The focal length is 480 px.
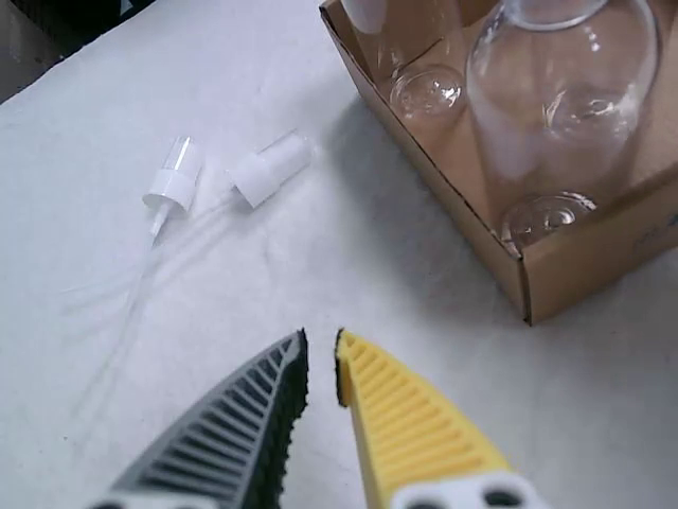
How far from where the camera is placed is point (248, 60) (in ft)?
1.059

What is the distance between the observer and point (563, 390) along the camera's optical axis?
0.528 ft

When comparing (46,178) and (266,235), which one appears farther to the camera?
(46,178)

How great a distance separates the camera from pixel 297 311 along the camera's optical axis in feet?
0.707

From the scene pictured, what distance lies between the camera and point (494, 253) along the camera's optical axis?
159 millimetres

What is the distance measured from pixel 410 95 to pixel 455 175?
2.09 inches

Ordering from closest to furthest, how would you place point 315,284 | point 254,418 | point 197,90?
1. point 254,418
2. point 315,284
3. point 197,90

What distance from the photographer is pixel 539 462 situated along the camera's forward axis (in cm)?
15.4

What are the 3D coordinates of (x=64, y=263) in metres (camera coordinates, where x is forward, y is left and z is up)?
(0.297, 0.170, -0.002)

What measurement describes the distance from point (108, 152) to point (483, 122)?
292 millimetres

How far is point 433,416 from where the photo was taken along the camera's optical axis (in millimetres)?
97

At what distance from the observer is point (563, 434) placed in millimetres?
155

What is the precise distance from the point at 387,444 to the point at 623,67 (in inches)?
3.77

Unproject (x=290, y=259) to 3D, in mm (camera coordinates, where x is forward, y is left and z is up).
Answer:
(230, 23, 0)

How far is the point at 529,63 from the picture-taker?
10.9 centimetres

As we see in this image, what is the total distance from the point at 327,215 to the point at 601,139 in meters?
0.134

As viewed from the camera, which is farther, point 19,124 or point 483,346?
point 19,124

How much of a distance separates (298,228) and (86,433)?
141mm

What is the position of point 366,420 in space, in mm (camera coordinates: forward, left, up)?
(100, -6, -33)

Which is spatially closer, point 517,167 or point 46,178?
point 517,167

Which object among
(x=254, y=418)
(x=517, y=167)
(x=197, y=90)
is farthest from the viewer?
(x=197, y=90)

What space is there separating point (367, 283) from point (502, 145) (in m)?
0.094

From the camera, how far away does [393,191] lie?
0.738 feet
